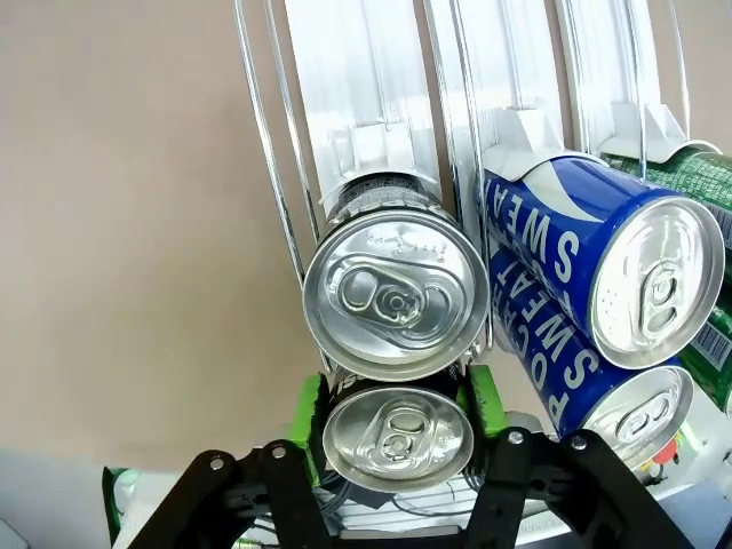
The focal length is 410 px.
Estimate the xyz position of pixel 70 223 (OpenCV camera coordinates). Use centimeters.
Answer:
(-20.2, -3.7, 23.2)

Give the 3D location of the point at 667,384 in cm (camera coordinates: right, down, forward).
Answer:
(10.1, 3.6, 11.0)

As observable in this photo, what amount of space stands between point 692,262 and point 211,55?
0.237 m

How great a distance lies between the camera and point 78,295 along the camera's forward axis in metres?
0.254

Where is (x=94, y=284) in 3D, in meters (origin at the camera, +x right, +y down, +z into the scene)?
(-0.192, 0.004, 0.251)

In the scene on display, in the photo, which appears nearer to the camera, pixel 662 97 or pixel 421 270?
pixel 421 270

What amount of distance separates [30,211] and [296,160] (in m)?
0.206

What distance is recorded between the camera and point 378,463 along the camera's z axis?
0.426 ft

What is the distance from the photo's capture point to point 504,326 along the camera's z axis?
7.75 inches

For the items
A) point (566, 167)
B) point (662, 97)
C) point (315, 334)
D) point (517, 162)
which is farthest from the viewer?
point (662, 97)

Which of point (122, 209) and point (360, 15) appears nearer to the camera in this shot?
point (360, 15)

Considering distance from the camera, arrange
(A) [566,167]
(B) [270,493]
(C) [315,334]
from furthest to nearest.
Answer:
(A) [566,167] > (C) [315,334] > (B) [270,493]

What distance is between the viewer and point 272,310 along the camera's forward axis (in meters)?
0.257

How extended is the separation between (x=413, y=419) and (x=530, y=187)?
9.4cm

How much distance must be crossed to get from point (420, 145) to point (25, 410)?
0.441 metres

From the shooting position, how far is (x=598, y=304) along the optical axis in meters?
0.098

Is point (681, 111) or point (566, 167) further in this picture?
point (681, 111)

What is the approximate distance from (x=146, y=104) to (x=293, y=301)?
0.151 meters

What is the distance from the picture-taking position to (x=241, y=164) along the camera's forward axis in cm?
22.1

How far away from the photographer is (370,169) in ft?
0.688

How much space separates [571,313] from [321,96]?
0.159 m

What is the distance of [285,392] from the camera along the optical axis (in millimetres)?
283

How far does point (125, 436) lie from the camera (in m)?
0.309
